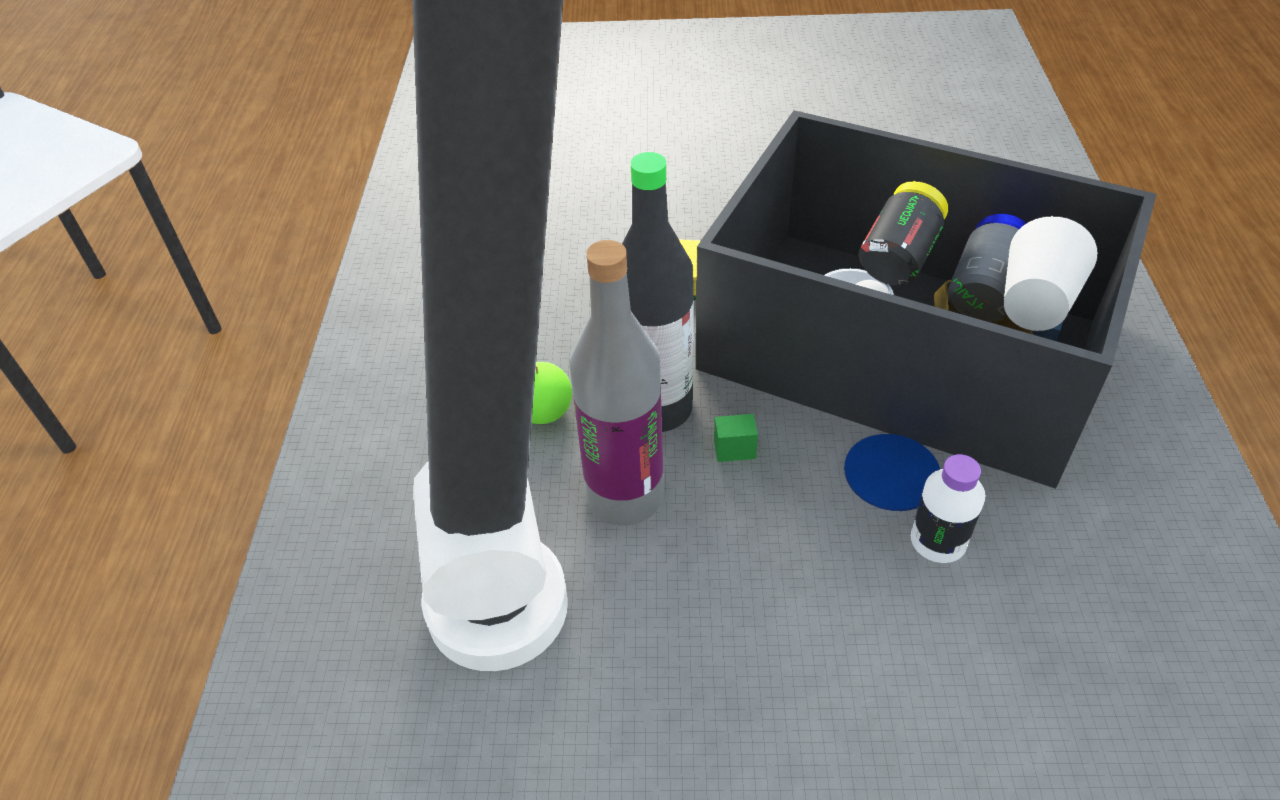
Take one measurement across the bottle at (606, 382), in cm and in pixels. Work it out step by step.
Real size ~ 7.3 cm
Endpoints: (572, 384), (660, 380)
Size in pixels = sqrt((660 - 572)**2 + (384 - 380)**2) = 88 px
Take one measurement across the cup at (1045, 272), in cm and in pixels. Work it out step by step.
Real size ~ 7.3 cm
Endpoints: (1009, 253), (1079, 291)
Size in pixels = sqrt((1079 - 1009)**2 + (291 - 253)**2) = 80 px
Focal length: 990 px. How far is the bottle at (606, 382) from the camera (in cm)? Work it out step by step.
Depth = focal length * real size / size in pixels = 990 * 7.3 / 88 = 82.1 cm
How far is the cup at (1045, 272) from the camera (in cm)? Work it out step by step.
Depth = focal length * real size / size in pixels = 990 * 7.3 / 80 = 90.3 cm
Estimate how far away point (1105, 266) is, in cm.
104.7
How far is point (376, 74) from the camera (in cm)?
285.4
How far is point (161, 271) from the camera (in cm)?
229.2
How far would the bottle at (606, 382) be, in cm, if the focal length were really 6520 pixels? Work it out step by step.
Depth = focal length * real size / size in pixels = 6520 * 7.3 / 88 = 540.9 cm
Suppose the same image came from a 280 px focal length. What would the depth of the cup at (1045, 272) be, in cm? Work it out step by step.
Depth = focal length * real size / size in pixels = 280 * 7.3 / 80 = 25.6 cm
